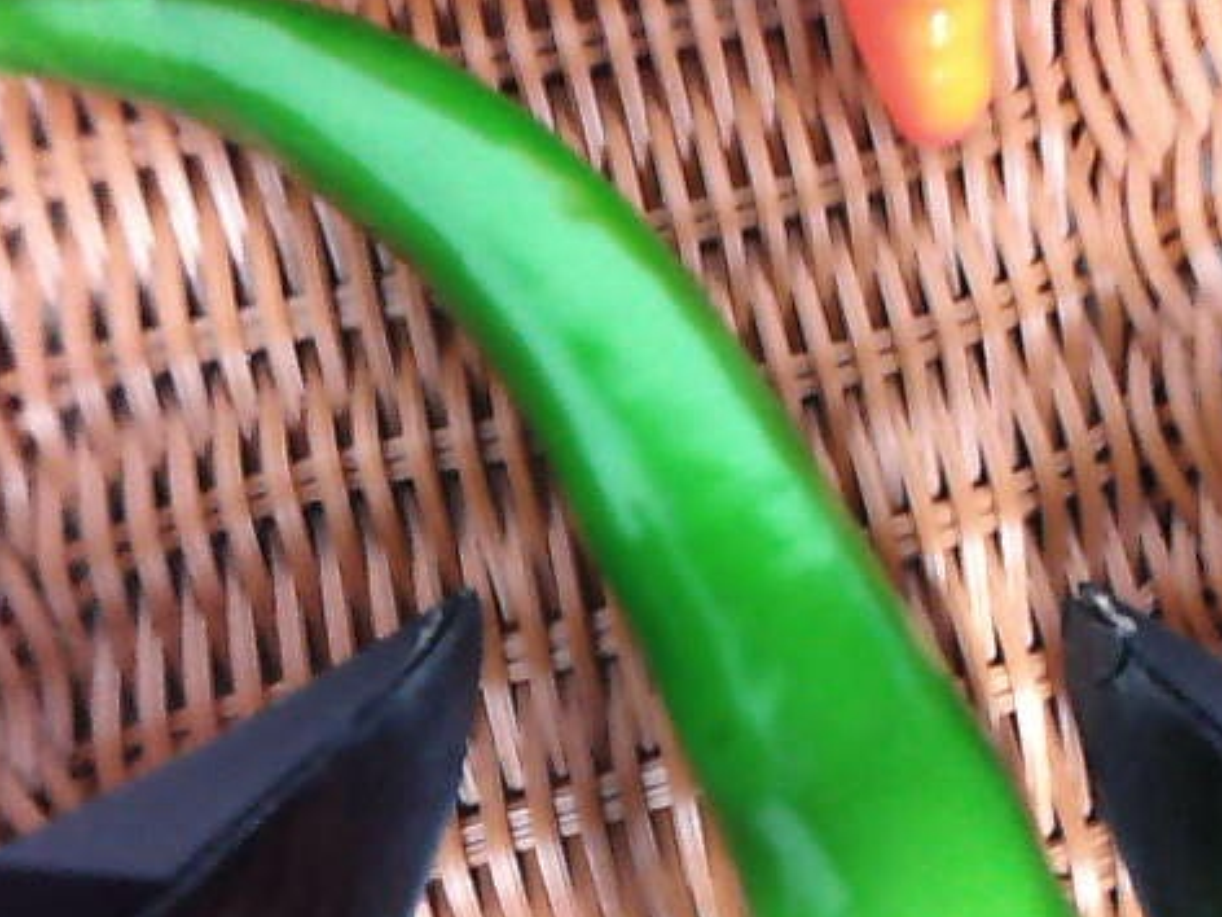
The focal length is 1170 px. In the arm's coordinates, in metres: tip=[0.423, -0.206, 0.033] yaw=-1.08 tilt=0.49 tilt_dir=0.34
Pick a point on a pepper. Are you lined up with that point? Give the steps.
Pepper: at (682, 519)
Where the gripper would land: (774, 627)
Gap right in the picture ≈ -0.010 m
Gap up in the picture ≈ 0.012 m
Picture right, in the arm's axes = (cos(yaw), sin(yaw)) = (cos(-1.08), sin(-1.08)) = (0.471, -0.882)
Picture up, in the arm's axes = (-sin(yaw), cos(yaw)) = (0.882, 0.471)
Move = gap right * picture right + gap up * picture up = -0.010 * (0.471, -0.882) + 0.012 * (0.882, 0.471) = (0.006, 0.014) m
Goal = tip + move = (0.423, -0.206) + (0.006, 0.014) = (0.429, -0.192) m
Length of the move = sqrt(0.006^2 + 0.014^2) = 0.015 m
Lined up (within 0.02 m)? 0.015 < 0.02, so yes
